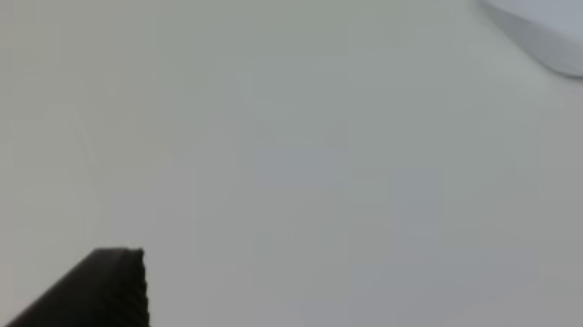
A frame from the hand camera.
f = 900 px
- Distance from the jaw tips to the smooth white plastic mouse at (x=562, y=6) along the approach axis?
a. 32.8 cm b. 22.3 cm
- a. 32.8 cm
- lateral offset of the smooth white plastic mouse at (x=562, y=6) from the gripper fingers?
a. right 10.2 cm b. left 10.2 cm
- a. right 10.2 cm
